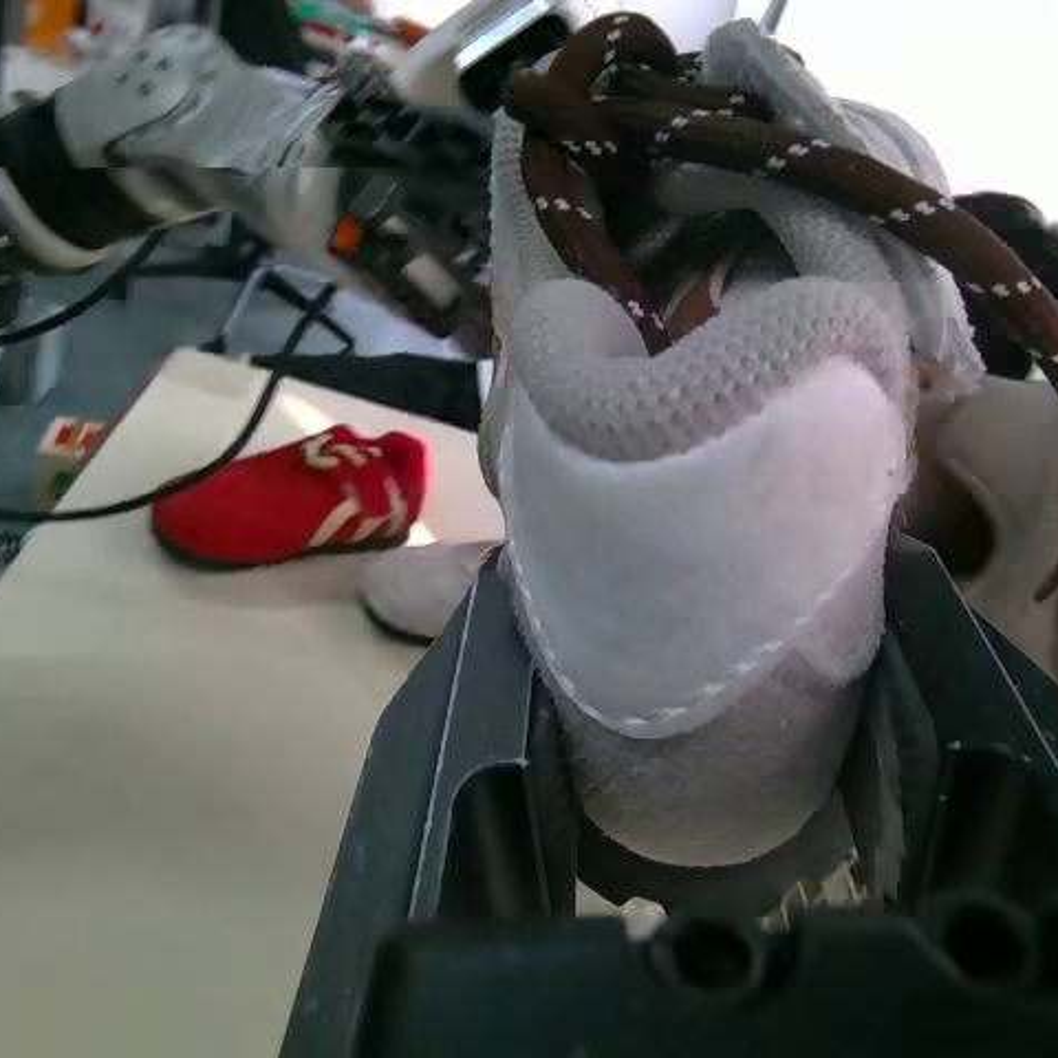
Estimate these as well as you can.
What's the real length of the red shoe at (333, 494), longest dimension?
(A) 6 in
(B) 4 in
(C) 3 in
A

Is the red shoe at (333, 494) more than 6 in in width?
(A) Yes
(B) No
B

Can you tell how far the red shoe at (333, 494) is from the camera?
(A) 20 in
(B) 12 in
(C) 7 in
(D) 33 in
A

